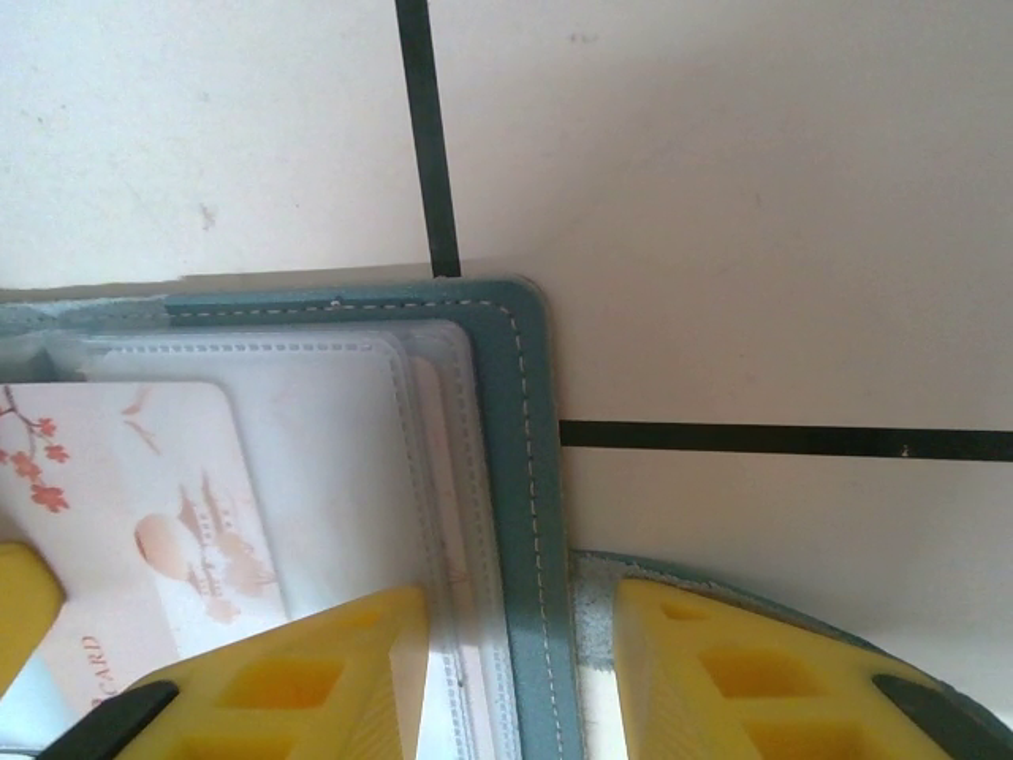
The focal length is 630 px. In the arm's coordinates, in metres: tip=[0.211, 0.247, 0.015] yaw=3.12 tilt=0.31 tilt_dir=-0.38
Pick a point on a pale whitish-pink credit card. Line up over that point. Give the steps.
Pale whitish-pink credit card: at (124, 482)
Spot straight below the gripper: (519, 617)
Error right in the picture ≈ -0.061 m
Error up in the picture ≈ 0.018 m
Picture right, in the arm's axes = (cos(yaw), sin(yaw)) = (cos(3.12), sin(3.12)) = (-1.000, 0.022)
Picture up, in the arm's axes = (-sin(yaw), cos(yaw)) = (-0.022, -1.000)
Move = error right × picture right + error up × picture up = -0.061 × (-1.000, 0.022) + 0.018 × (-0.022, -1.000) = (0.061, -0.019) m
Target = tip + move = (0.211, 0.247) + (0.061, -0.019) = (0.272, 0.228) m
Length of the move = √(0.061² + (-0.019)²) = 0.064 m
Lined up already (within 0.02 m)? 0.064 ≥ 0.02, so no
